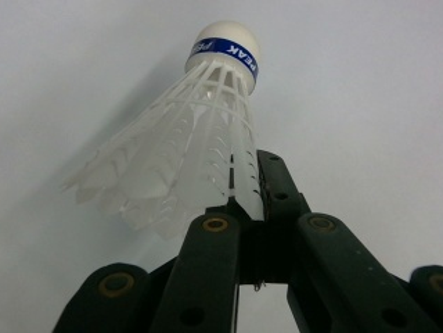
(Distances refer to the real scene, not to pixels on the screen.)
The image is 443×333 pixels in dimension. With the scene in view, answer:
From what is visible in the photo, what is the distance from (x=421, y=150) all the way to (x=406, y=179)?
0.073ft

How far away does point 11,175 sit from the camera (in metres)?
0.168

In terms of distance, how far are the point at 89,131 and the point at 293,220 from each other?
0.138 m

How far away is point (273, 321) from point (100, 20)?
20.6cm

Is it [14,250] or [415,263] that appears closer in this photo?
[14,250]

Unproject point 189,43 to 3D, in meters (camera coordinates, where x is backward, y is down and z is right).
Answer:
(-0.183, -0.075, -0.020)

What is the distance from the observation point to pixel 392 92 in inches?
7.67

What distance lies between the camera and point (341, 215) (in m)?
0.186

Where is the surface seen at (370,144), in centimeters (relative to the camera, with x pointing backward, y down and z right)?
(-19.1, -1.4, 9.5)

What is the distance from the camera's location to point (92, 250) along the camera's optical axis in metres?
0.170

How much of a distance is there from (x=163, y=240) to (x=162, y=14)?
13.5cm

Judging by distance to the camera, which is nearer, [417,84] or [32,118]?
[32,118]

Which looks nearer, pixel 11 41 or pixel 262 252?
pixel 262 252

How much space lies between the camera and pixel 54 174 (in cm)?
17.1

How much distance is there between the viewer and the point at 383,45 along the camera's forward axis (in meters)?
0.196

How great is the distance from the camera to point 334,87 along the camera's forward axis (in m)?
0.191

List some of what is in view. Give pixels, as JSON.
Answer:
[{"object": "blue band", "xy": [225, 50]}]

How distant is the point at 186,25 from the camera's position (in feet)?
0.601
